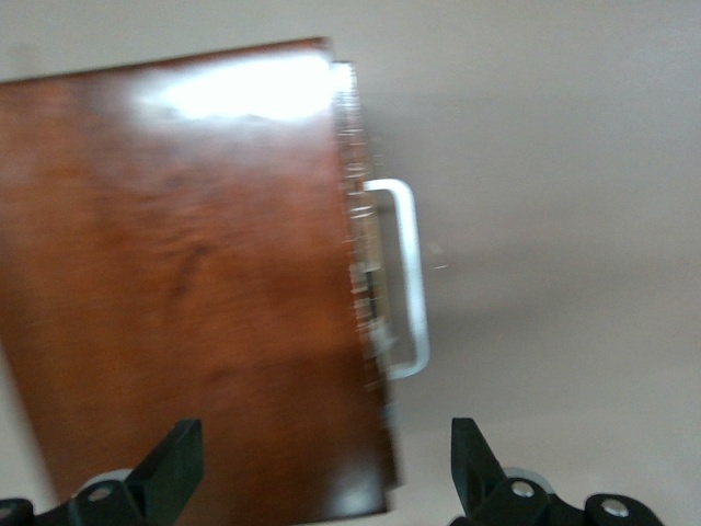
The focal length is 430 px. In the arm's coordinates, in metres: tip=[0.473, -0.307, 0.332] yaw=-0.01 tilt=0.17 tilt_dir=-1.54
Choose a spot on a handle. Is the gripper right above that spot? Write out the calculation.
Handle: at (409, 273)
Going straight down, the gripper lands at: (337, 310)
Gap right in the image ≈ 0.078 m
Gap up in the image ≈ -0.034 m (measured parallel to the ground, though from here the point appears above the landing spot)
Image right, in the arm's axes = (cos(yaw), sin(yaw)) = (cos(-0.01), sin(-0.01)) = (1.000, -0.010)
Image up, in the arm's axes = (-sin(yaw), cos(yaw)) = (0.010, 1.000)
Move = gap right * image right + gap up * image up = 0.078 * (1.000, -0.010) + (-0.034) * (0.010, 1.000) = (0.078, -0.035) m
Target = tip + move = (0.473, -0.307) + (0.078, -0.035) = (0.551, -0.342) m
Length of the move = sqrt(0.078^2 + (-0.035)^2) = 0.085 m
Lined up (within 0.02 m)? 0.085 >= 0.02, so no
